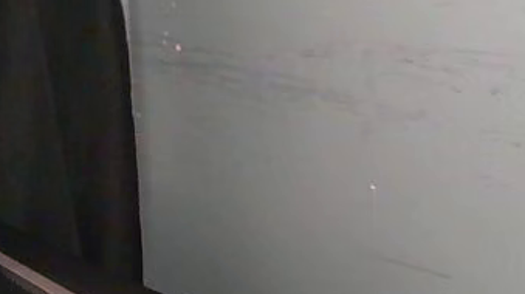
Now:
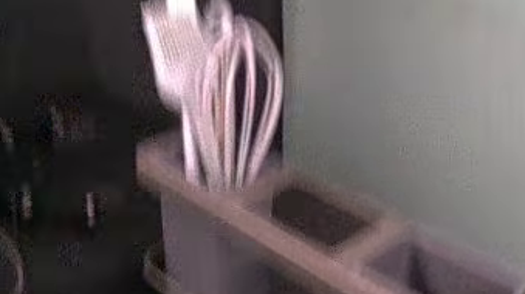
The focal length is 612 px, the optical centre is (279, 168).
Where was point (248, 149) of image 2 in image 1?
out of view
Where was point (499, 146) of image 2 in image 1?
[351, 230]
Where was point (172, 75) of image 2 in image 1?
out of view
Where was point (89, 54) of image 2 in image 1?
out of view
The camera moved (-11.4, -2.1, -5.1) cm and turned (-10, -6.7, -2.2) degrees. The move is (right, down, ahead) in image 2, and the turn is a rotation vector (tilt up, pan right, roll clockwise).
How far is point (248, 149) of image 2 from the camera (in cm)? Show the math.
Same point in image 1: out of view, so can't triangulate
Estimated depth ~ 34.8 cm
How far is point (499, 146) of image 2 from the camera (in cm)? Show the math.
Same point in image 1: (351, 230)
Lens distortion: small
Corrected for the turn = (351, 230) rotated by (10, 6.7, 2.2) degrees = (424, 127)
Parallax in x = 424 - 499 = -75 px
Pixels from centre = 424 - 279 = 145 px
Depth = (focal length * move right - pixels from centre * move ahead) / parallax = (612 * (-11.4) - 145 * (-5.1)) / (-75) = (-6976.8 - (-739.5)) / (-75) = -6237.3 / (-75) = 83.2 cm
